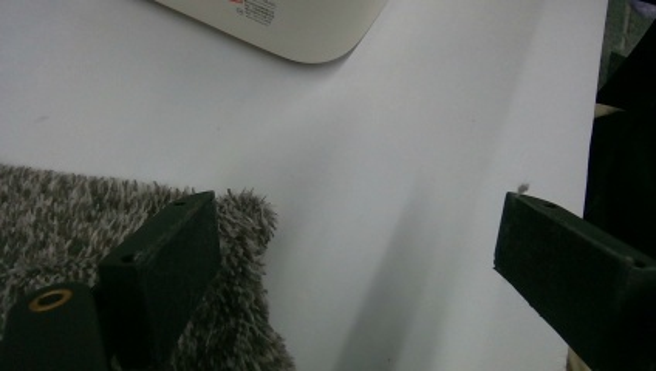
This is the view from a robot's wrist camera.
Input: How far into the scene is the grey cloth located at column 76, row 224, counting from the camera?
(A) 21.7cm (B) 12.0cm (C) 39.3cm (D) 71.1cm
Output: B
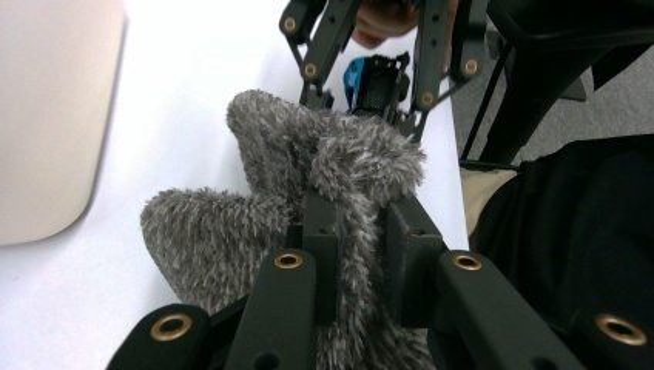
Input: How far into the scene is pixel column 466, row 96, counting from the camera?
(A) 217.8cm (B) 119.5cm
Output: B
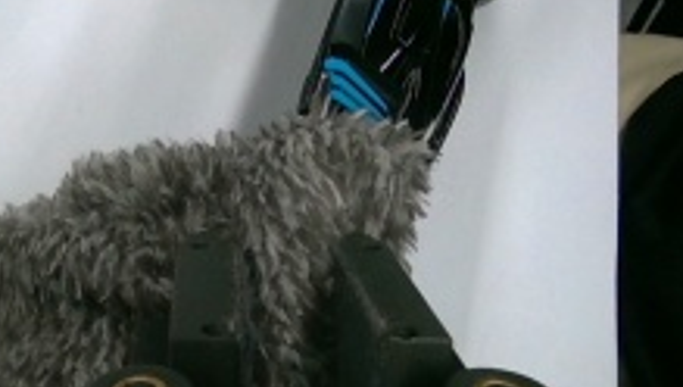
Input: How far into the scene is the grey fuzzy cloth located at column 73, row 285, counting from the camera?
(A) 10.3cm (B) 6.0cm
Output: A
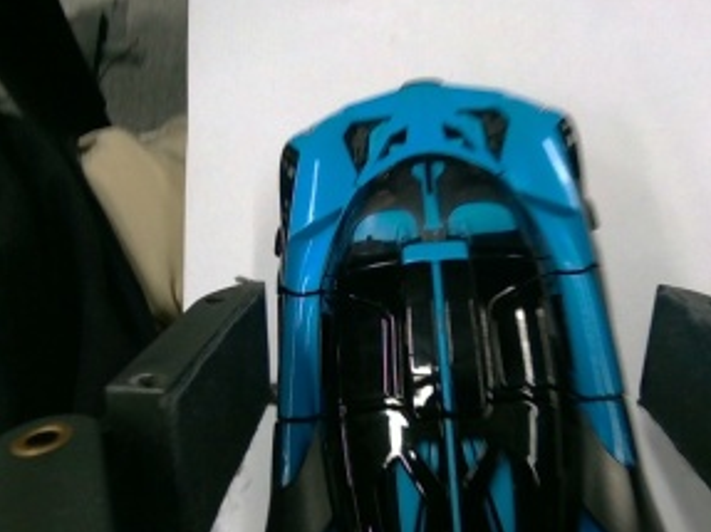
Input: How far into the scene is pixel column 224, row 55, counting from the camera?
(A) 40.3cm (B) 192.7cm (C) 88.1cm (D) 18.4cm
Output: D
